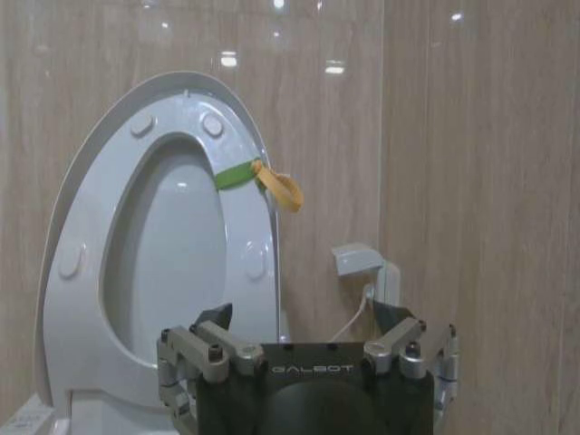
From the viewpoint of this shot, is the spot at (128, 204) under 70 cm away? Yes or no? yes
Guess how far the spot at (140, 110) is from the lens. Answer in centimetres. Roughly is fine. It's about 57 cm away.
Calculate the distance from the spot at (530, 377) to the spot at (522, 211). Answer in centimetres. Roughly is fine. Somewhere around 15 cm.
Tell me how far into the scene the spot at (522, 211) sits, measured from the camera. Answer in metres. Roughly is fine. I'd estimate 0.37 m.
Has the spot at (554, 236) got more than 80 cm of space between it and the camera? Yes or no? no
